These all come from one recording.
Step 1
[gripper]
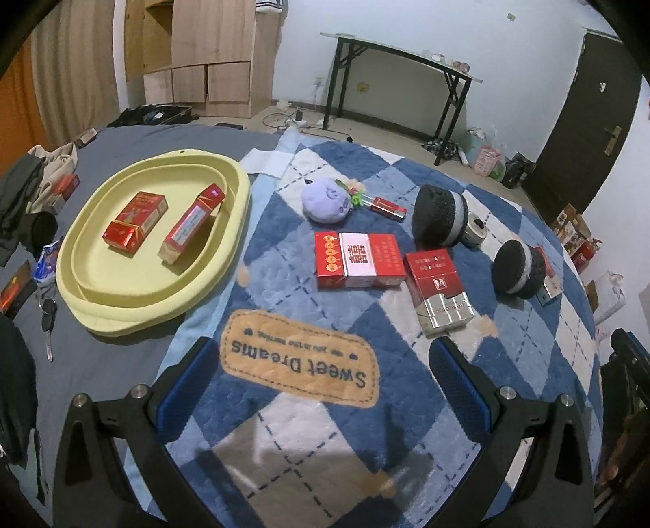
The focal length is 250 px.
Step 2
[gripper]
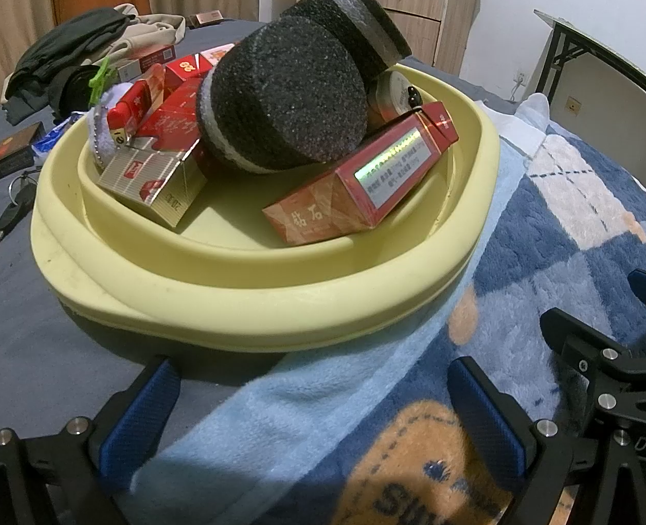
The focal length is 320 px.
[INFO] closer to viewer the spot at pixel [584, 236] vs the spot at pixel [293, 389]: The spot at pixel [293, 389].
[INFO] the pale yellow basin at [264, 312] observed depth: 3.3 inches.
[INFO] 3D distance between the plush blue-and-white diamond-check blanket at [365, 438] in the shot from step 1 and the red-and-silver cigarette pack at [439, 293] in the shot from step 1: 6.3 inches.
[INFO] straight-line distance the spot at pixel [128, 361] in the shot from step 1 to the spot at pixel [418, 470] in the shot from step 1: 11.5 inches.
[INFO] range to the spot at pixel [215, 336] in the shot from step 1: 8.3 inches.
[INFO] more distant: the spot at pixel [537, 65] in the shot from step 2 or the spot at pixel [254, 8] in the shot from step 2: The spot at pixel [254, 8] in the shot from step 2.
